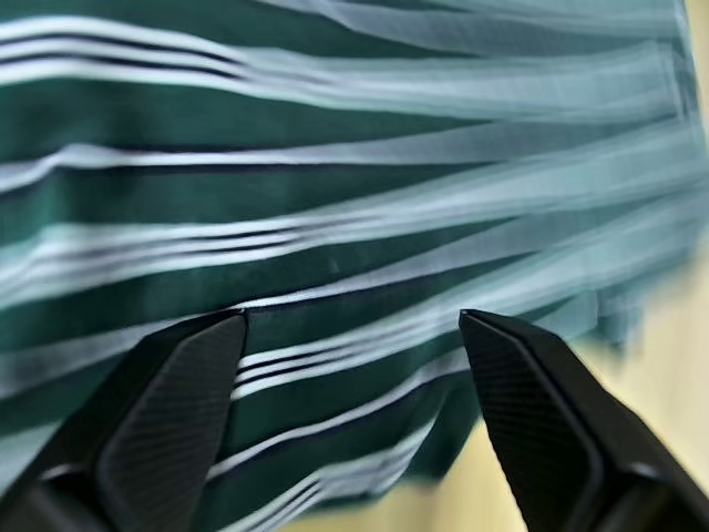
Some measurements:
1. For the log: distance between the point at column 208, row 273 and the point at column 410, row 372, in cm?
7.4
2. Give me the depth of the point at column 308, row 364. Report lengths in cm.
10.4
3. Give the depth of the point at column 208, row 273 relative to the camera. Report lengths in cm.
9.1
4. How far into the scene is the point at column 248, row 130, counting from the camera, in cm?
9.4
